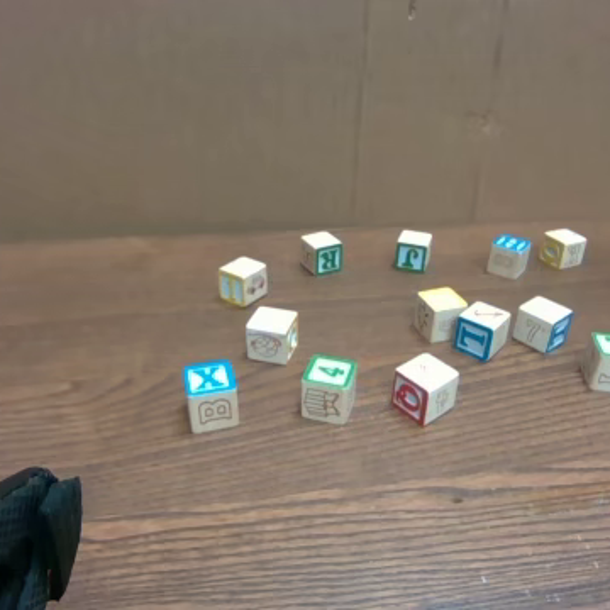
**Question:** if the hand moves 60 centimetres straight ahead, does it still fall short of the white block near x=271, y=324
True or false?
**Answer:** False.

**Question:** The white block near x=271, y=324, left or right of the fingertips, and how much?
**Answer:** Left 4.1 centimetres.

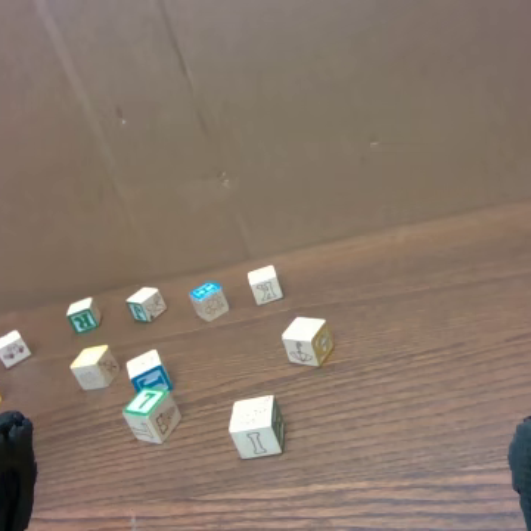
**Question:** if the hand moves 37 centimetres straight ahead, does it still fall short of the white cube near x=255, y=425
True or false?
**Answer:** False.

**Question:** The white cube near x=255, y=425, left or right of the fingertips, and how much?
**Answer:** Left 2.0 centimetres.

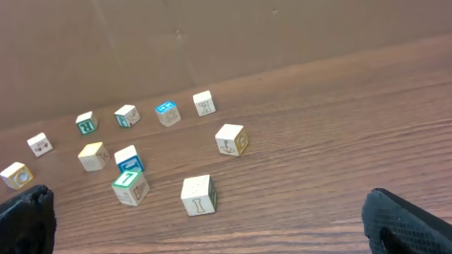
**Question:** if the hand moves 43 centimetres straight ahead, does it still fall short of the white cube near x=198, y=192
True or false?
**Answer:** False.

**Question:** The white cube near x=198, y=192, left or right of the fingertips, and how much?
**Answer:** Left 2.0 centimetres.

